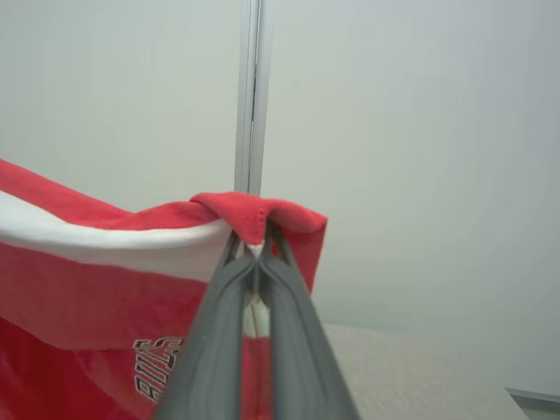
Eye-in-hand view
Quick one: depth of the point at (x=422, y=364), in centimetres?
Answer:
It's about 41.2 cm away.
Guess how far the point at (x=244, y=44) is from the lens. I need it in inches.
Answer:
Close to 24.9 in.
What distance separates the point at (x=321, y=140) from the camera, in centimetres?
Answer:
That's 67.5 cm.
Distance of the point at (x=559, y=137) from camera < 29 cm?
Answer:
Nope.
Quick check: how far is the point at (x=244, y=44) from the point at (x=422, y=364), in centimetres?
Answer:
Around 69.5 cm.
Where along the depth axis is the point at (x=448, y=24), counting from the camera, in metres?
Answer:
About 0.583 m.
